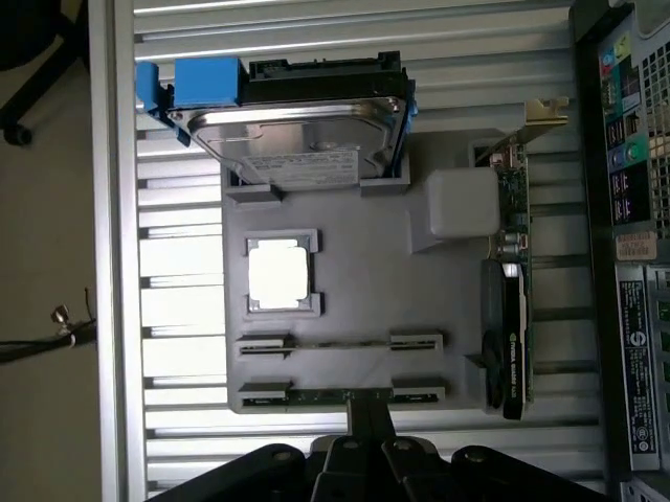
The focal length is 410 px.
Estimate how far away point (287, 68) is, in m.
0.167
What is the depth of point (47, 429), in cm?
123.2
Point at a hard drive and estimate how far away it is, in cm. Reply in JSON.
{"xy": [304, 126], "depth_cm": 17.9}
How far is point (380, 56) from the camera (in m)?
0.166
